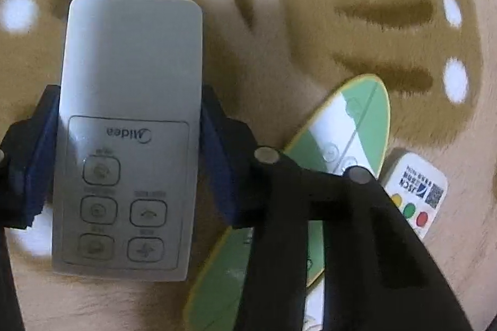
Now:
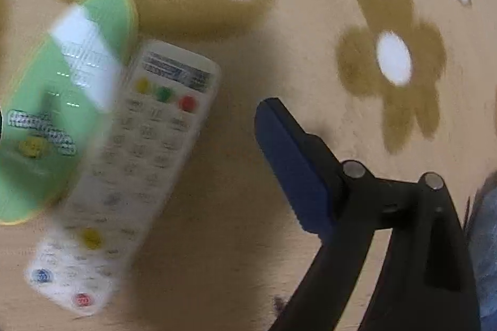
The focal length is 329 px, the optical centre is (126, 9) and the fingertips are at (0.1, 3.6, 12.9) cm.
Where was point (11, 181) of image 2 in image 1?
[228, 299]
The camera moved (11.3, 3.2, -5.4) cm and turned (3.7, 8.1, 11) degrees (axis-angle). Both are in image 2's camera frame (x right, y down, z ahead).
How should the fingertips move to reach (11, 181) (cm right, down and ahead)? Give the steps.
Match in image 1: (228, 299)
Lens distortion: too large to triangulate
Estimated depth ≈ 14.3 cm
Right of the camera ≈ -5.8 cm
Down from the camera ≈ 8.8 cm
Offset = (right, down, depth) - fingertips = (-5.8, 8.8, 14.3) - (0.1, 3.6, 12.9) = (-5.9, 5.2, 1.4) cm
Is that point where the fingertips would close? no
